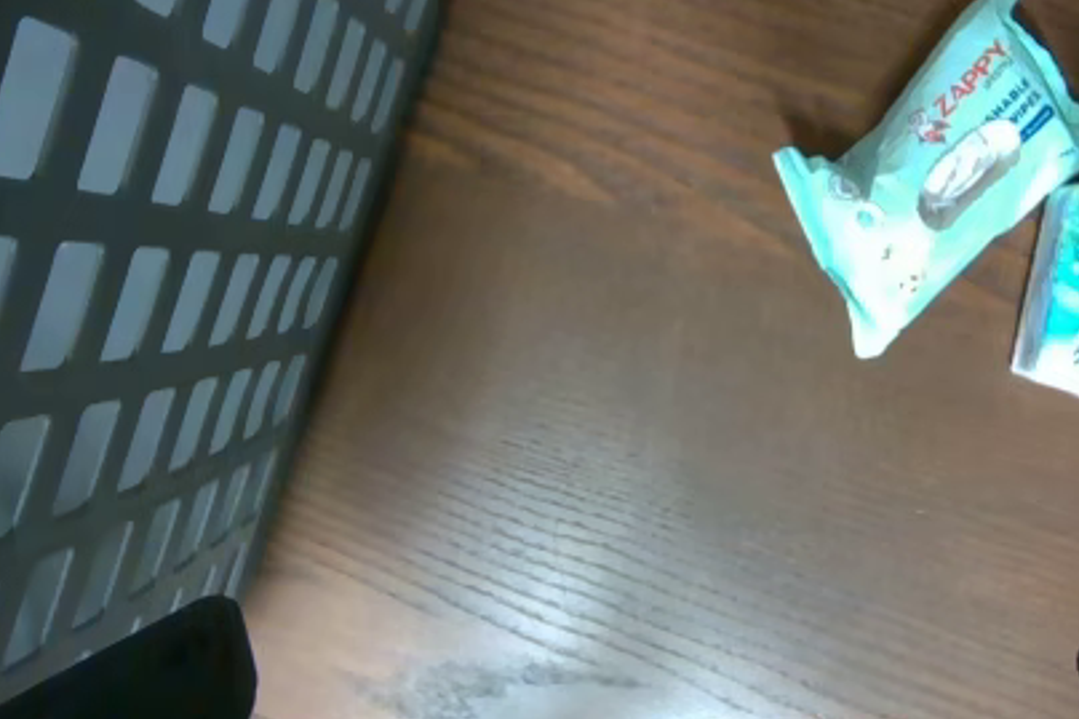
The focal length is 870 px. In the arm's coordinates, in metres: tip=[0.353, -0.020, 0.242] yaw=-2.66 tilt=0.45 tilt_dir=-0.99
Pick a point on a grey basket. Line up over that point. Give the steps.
Grey basket: at (113, 36)
Going straight down, the gripper lands at: (688, 422)
Gap right in the picture ≈ -0.103 m
Gap up in the picture ≈ 0.088 m
Picture right, in the arm's axes = (cos(yaw), sin(yaw)) = (cos(-2.66), sin(-2.66)) = (-0.886, -0.463)
Picture up, in the arm's axes = (-sin(yaw), cos(yaw)) = (0.463, -0.886)
Move = gap right × picture right + gap up × picture up = -0.103 × (-0.886, -0.463) + 0.088 × (0.463, -0.886) = (0.132, -0.030) m
Target = tip + move = (0.353, -0.020) + (0.132, -0.030) = (0.485, -0.050) m
Length of the move = √(0.132² + (-0.030)²) = 0.135 m
Already lined up (within 0.02 m)? 0.135 ≥ 0.02, so no
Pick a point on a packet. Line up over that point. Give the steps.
Packet: at (986, 137)
Going straight down, the gripper lands at: (688, 422)
Gap right in the picture ≈ 0.102 m
Gap up in the picture ≈ 0.103 m
Picture right, in the arm's axes = (cos(yaw), sin(yaw)) = (cos(-2.66), sin(-2.66)) = (-0.886, -0.463)
Picture up, in the arm's axes = (-sin(yaw), cos(yaw)) = (0.463, -0.886)
Move = gap right × picture right + gap up × picture up = 0.102 × (-0.886, -0.463) + 0.103 × (0.463, -0.886) = (-0.043, -0.138) m
Target = tip + move = (0.353, -0.020) + (-0.043, -0.138) = (0.310, -0.158) m
Length of the move = √((-0.043)² + (-0.138)²) = 0.145 m
Already lined up (within 0.02 m)? 0.145 ≥ 0.02, so no
